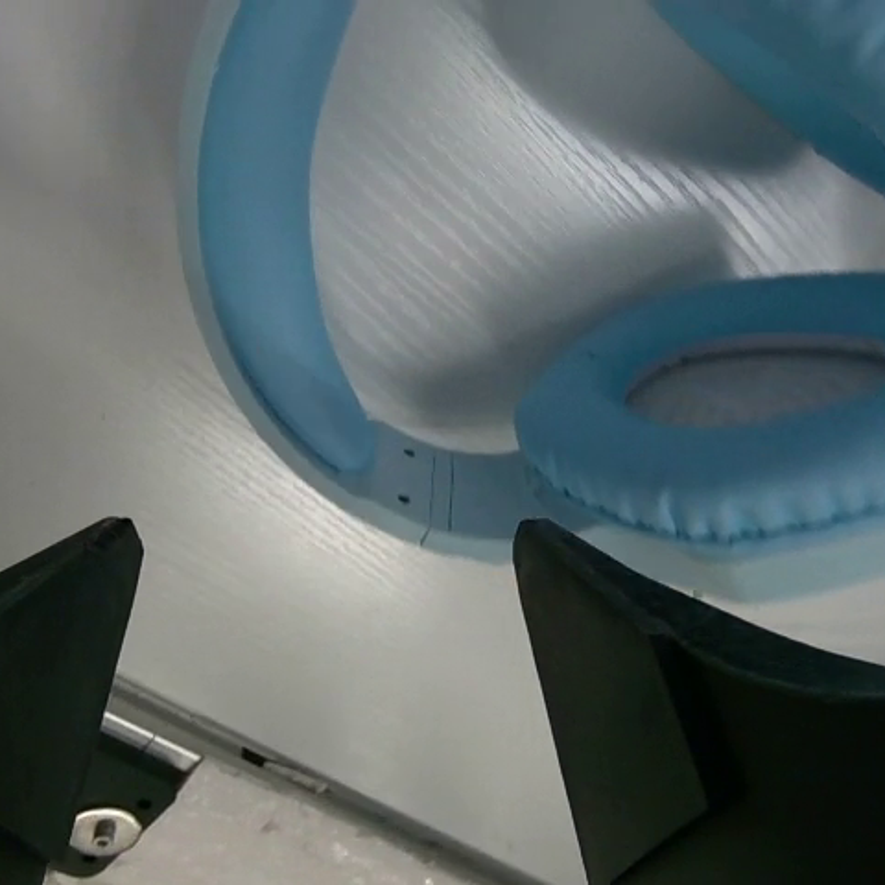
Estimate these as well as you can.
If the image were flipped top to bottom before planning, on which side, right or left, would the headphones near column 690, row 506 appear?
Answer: Right
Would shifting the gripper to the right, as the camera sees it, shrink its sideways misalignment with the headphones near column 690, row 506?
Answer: Yes
